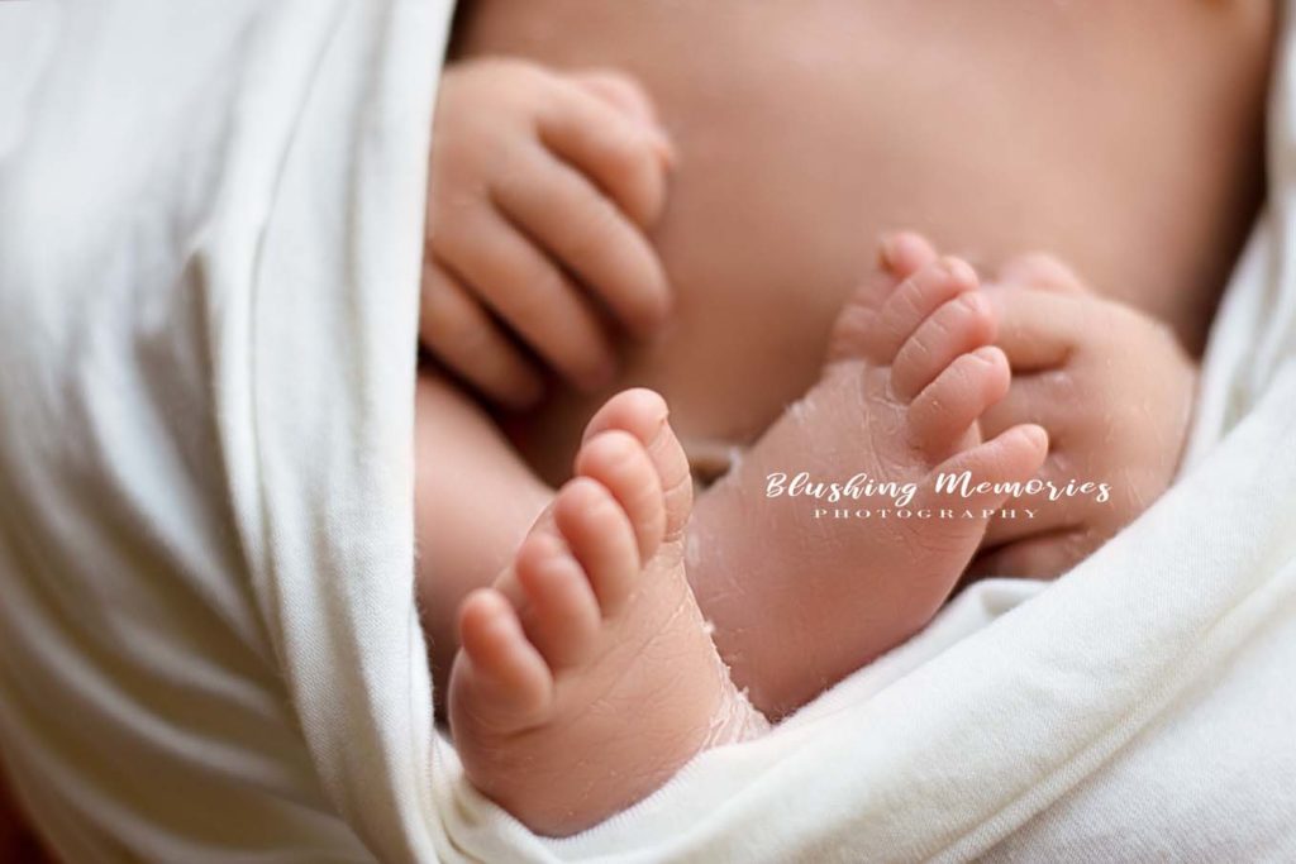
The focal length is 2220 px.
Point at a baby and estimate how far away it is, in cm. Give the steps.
Position in the image: (754, 562)
Opposite edges: (423, 469), (1180, 438)
Size in the image = √((1180 - 423)² + (469 - 438)²) = 758 px
Actual size ≈ 10.8 cm
Depth = focal length · actual size / size in the image = 2220 · 10.8 / 758 = 31.6 cm
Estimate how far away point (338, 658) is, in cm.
31.3
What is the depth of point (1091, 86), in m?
0.37
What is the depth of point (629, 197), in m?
0.36
